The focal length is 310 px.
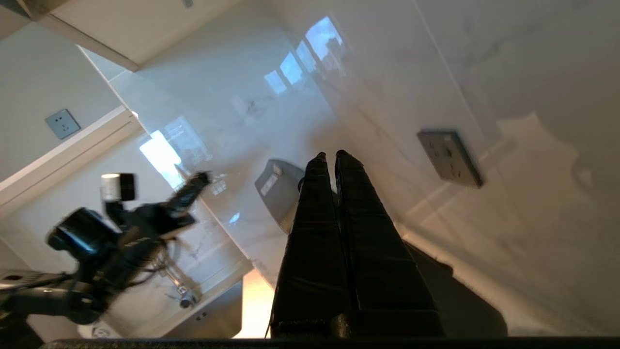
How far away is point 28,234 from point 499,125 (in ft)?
4.93

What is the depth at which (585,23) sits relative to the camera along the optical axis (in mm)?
180

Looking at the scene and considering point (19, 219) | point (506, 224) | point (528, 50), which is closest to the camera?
point (528, 50)

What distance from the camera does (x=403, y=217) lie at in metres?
0.84

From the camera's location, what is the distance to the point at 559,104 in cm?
22.7

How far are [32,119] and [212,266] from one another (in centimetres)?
83.4

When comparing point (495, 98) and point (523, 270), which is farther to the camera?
point (523, 270)

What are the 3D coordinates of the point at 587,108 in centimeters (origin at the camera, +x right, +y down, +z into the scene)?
(18.7, -4.6, 21.1)

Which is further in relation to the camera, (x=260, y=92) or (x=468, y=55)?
(x=260, y=92)

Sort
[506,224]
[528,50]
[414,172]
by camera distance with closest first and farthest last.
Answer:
[528,50] < [506,224] < [414,172]

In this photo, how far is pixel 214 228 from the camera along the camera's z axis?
1.27 metres

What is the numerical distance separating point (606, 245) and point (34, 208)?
153.0 centimetres

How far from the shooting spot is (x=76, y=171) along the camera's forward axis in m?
1.14

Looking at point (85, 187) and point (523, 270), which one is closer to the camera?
point (523, 270)

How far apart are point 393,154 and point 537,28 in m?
0.41

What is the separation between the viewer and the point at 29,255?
3.772 feet

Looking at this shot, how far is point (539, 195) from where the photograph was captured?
310 millimetres

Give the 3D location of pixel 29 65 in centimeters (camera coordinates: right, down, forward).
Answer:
(-96.4, -37.8, 106.3)

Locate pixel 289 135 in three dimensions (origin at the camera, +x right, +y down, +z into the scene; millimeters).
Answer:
(-56, -102, 800)

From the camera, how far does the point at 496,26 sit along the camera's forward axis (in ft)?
0.77

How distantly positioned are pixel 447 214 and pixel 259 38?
569mm

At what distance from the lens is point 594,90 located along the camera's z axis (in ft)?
0.66

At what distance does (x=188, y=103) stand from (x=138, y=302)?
96.1 cm
